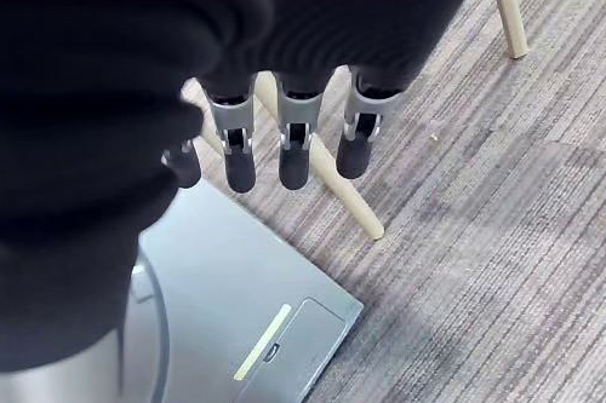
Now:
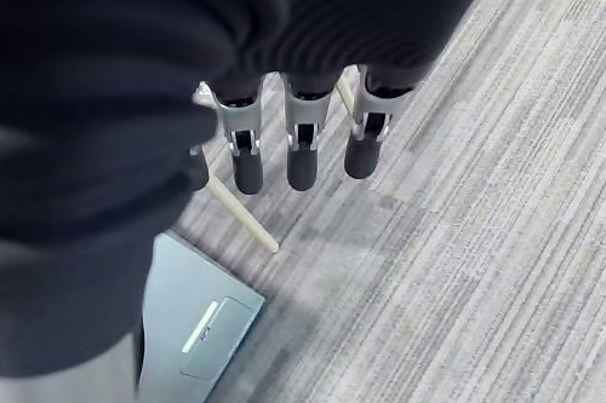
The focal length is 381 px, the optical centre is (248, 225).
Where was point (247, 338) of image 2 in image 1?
[335, 361]
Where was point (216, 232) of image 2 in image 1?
[293, 211]
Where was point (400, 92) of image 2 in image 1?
on the gripper
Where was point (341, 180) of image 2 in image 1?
[489, 132]
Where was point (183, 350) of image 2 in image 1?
[236, 376]
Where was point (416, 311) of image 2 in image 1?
out of view
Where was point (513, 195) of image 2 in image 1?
out of view
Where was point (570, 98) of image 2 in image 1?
out of view
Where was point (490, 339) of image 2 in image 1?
out of view
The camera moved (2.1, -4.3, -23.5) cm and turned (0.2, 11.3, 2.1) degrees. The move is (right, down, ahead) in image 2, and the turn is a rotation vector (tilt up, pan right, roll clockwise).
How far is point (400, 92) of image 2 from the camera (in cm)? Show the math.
In image 1: it moves with the camera, so can't triangulate
Depth ≈ 11.3 cm
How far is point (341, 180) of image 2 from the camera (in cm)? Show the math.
In image 1: (489, 132)
Lens distortion: small
Corrected for the turn = (489, 132) rotated by (-0.2, -11.3, -2.1) degrees = (391, 135)
Disparity in x = 391 − 341 = 50 px
Pixels from centre = 391 − 248 = 143 px
Depth = (focal length × move right − pixels from centre × move ahead) / disparity = (381 × 2.1 − 143 × (-23.5)) / 50 = (800.1 − (-3360.5)) / 50 = 4160.6 / 50 = 83.2 cm
